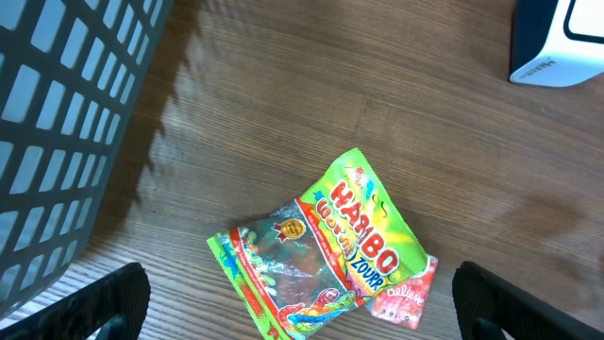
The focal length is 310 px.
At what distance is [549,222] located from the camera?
35.8cm

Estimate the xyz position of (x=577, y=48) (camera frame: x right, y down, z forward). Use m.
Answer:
(0.270, -0.121, 0.299)

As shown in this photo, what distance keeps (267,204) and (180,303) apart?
0.130 metres

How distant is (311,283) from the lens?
0.917ft

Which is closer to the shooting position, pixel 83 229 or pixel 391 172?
pixel 83 229

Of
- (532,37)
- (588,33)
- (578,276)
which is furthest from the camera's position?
(578,276)

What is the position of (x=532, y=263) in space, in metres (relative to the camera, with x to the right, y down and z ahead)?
(0.267, 0.108, 0.352)

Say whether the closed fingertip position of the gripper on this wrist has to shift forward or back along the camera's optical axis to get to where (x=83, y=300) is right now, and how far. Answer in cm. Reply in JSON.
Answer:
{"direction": "back", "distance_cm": 2.6}

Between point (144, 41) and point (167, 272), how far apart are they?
0.714 feet

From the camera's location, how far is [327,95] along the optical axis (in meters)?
0.332

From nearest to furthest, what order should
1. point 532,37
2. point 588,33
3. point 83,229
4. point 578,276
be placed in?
point 83,229 < point 588,33 < point 532,37 < point 578,276

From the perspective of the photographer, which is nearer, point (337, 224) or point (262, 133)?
point (337, 224)

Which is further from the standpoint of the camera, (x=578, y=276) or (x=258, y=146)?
(x=578, y=276)

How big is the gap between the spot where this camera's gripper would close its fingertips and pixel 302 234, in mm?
194

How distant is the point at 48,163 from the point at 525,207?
0.450 metres

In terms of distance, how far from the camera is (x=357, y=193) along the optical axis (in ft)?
0.932

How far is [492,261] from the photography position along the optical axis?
1.136ft

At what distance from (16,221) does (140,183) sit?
13.2 cm

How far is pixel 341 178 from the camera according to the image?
0.287 metres

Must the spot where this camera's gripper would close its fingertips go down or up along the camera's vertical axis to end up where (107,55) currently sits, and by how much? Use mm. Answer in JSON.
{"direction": "up", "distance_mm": 114}

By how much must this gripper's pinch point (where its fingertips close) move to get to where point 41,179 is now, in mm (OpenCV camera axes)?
(-157, -28, 88)

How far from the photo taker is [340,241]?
28.3 cm

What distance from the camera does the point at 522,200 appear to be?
354mm

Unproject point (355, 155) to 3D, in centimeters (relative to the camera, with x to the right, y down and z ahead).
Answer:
(4.8, -1.4, 28.2)

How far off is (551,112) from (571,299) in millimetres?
222

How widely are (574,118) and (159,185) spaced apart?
1.586ft

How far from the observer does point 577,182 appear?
36.5 cm
